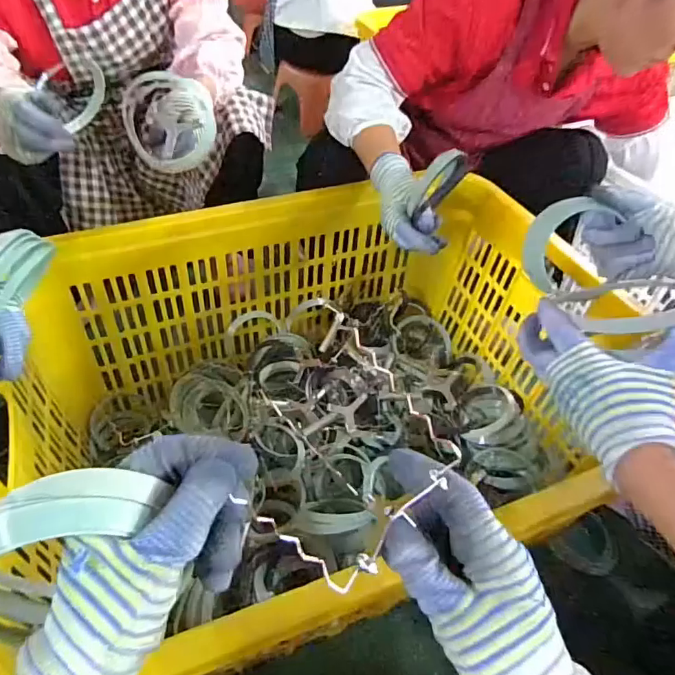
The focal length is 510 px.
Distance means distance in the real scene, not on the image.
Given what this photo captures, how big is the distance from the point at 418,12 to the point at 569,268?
1.481ft

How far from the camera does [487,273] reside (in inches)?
36.76

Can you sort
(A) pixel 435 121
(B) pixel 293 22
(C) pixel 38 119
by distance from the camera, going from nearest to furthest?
(C) pixel 38 119
(A) pixel 435 121
(B) pixel 293 22

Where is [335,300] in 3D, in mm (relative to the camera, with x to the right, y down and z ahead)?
(-7, -73, 995)

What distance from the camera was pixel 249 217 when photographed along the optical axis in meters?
0.81

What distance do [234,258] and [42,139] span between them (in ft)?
1.12

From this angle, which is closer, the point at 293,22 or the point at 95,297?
the point at 95,297

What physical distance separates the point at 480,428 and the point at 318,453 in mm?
291

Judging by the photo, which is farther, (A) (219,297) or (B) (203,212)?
(A) (219,297)

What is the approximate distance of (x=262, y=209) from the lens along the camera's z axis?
817 mm

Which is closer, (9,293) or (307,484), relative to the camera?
(9,293)

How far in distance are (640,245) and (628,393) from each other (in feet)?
0.84

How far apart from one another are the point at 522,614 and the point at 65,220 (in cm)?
97.2

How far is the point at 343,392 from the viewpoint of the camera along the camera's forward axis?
94.3 centimetres

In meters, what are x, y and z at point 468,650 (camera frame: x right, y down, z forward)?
(0.067, 0.161, 0.271)

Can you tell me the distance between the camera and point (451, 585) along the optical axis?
10.91 inches

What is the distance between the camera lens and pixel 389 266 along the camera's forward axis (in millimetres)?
1013

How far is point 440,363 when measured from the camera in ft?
3.61

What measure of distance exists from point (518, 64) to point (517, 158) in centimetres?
17.6

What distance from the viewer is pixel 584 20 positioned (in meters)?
0.81

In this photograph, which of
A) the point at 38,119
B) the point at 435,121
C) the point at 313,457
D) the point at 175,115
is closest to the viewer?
the point at 38,119

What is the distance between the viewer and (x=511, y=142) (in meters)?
0.98

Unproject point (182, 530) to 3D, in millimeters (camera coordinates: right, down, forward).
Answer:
(-71, 88, 227)
